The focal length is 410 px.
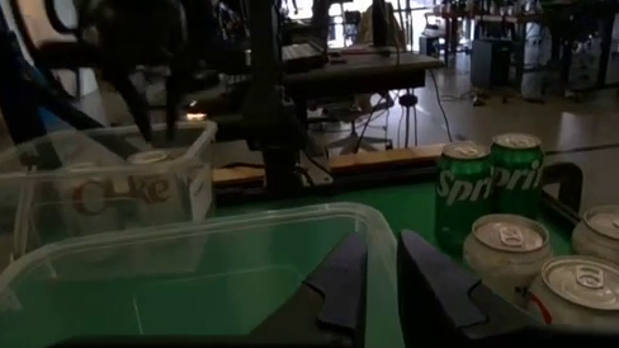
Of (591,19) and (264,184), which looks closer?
(264,184)

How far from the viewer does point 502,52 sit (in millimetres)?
4073

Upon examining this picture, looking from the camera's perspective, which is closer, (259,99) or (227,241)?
(227,241)

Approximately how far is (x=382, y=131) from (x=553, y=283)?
2.959 metres

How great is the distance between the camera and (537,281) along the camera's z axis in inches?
10.21

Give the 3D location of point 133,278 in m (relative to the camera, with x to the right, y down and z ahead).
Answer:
(-0.131, 0.078, 0.314)

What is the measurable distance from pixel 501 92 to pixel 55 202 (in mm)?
4481

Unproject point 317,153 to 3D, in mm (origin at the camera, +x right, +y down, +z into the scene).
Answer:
(17, -39, 780)

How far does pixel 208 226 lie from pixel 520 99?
4.337 meters

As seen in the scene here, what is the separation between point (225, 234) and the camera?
31.0cm

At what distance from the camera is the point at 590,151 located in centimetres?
273.0

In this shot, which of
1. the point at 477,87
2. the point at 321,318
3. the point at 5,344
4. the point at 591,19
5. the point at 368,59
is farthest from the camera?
the point at 477,87

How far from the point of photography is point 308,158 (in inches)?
29.88

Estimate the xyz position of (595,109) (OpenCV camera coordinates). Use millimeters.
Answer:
(2554, -572, 3540)

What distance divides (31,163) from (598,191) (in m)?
2.613

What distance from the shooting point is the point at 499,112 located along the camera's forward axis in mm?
3698

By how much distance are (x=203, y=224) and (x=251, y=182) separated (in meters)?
0.408

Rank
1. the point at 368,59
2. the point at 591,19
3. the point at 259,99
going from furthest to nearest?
the point at 591,19
the point at 368,59
the point at 259,99

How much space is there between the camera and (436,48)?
475.5 centimetres

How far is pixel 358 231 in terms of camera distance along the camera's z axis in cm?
30.1

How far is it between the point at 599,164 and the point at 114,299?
9.829ft

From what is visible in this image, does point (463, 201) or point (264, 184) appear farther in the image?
point (264, 184)

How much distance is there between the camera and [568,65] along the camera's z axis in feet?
12.564
